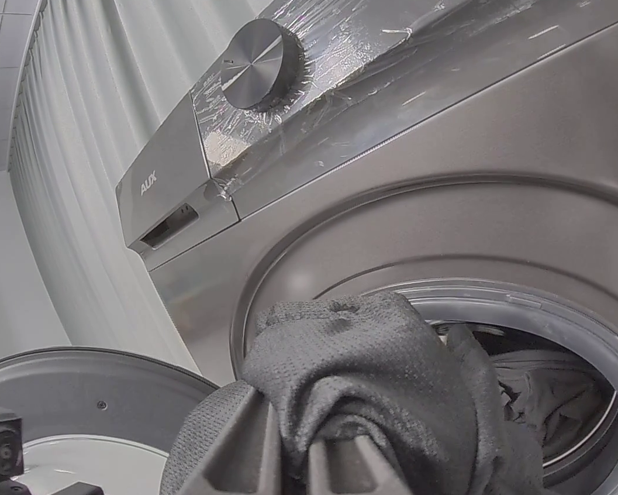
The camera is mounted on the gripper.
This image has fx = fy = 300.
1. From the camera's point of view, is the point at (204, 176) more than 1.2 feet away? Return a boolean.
false
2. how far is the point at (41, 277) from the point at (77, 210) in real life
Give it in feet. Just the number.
7.6
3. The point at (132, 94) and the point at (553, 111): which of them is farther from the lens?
point at (132, 94)
